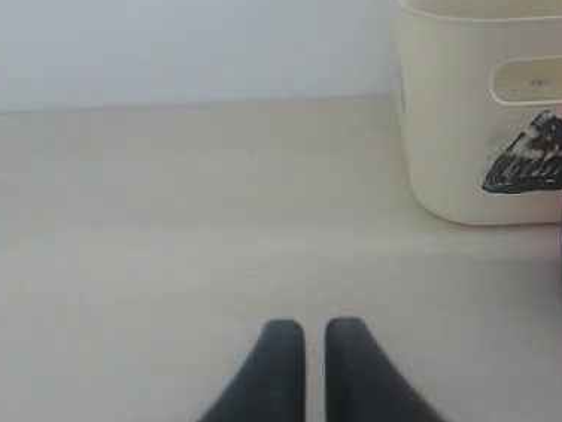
Of the pair pixel (17, 337) and pixel (23, 41), the one farther out is pixel (23, 41).
The real-world distance between pixel (145, 185) and pixel (430, 182) is approximately 225 mm.
In this image, the depth of pixel (307, 18) is roughly 657 mm.
Relative to pixel (430, 182), pixel (57, 70) is further back by 226 mm.
In this image, the depth of pixel (145, 185) is roughly 576 mm.
